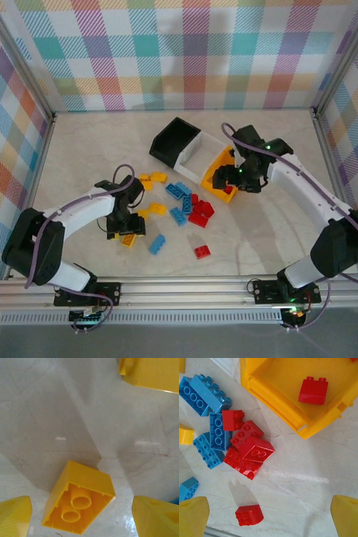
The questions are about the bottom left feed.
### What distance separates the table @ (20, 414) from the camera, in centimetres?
8.1 cm

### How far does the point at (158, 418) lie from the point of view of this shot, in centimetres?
9.0 cm

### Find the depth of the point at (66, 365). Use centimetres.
7.1 cm

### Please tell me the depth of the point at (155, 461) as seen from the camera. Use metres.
0.108 m

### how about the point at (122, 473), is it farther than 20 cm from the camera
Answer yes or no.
no

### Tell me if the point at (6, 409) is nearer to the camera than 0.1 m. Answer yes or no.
yes

